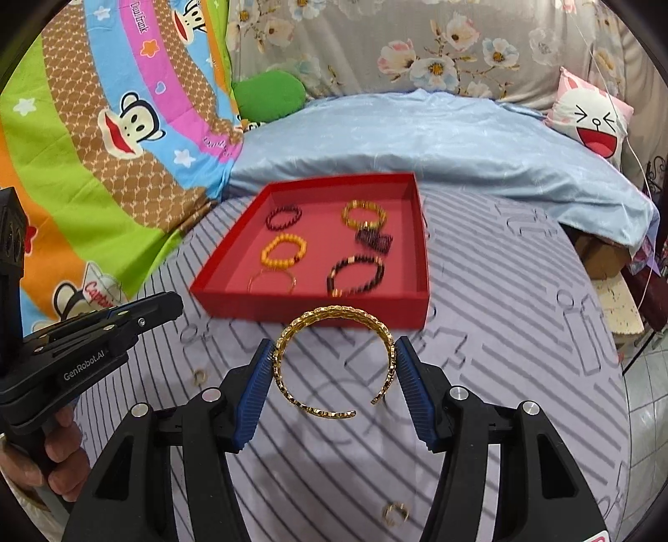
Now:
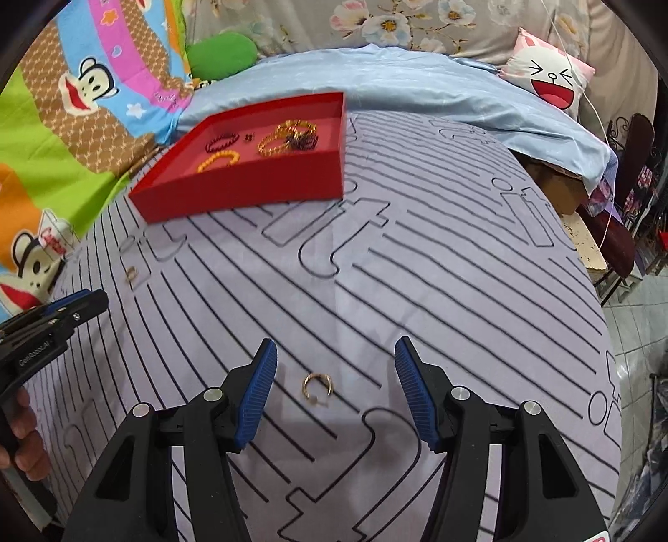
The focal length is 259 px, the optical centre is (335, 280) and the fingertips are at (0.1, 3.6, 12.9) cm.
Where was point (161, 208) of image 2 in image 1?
[226, 307]
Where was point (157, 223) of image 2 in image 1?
[222, 319]
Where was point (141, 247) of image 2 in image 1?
[207, 344]
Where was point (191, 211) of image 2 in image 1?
[262, 318]
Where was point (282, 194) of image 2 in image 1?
[364, 323]
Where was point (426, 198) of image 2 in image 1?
[498, 328]
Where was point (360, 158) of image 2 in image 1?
[435, 268]
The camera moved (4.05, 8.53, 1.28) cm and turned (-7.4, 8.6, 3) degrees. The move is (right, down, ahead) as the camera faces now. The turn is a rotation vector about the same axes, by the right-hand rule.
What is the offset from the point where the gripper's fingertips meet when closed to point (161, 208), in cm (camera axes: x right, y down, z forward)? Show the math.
Match in image 1: (226, 307)
Lens distortion: too large to triangulate
Estimated depth ≈ 23.0 cm
Right of the camera ≈ -19.2 cm
Down from the camera ≈ -7.9 cm
From the fingertips = (right, down, depth) − fingertips = (-19.2, -7.9, 23.0) − (0.1, 3.6, 12.9) = (-19.3, -11.5, 10.1) cm
Would the fingertips close on that exact spot? no
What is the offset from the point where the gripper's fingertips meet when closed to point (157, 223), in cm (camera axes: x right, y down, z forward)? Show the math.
Match in image 1: (222, 319)
Lens distortion: too large to triangulate
Estimated depth ≈ 24.7 cm
Right of the camera ≈ -21.1 cm
Down from the camera ≈ -6.7 cm
From the fingertips = (right, down, depth) − fingertips = (-21.1, -6.7, 24.7) − (0.1, 3.6, 12.9) = (-21.2, -10.3, 11.8) cm
Would the fingertips close on that exact spot? no
